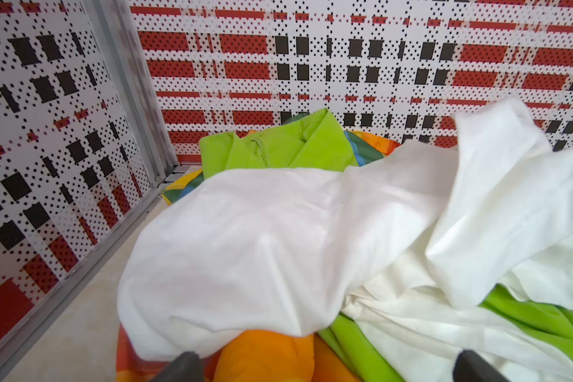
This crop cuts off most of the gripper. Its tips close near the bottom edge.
The planar move that aligns the end effector with the white cloth @ (255, 255) is 1.5 in to the left and 0.2 in up.
The white cloth @ (255, 255) lies ahead of the gripper tips, along the gripper axis, by 2.4 in.
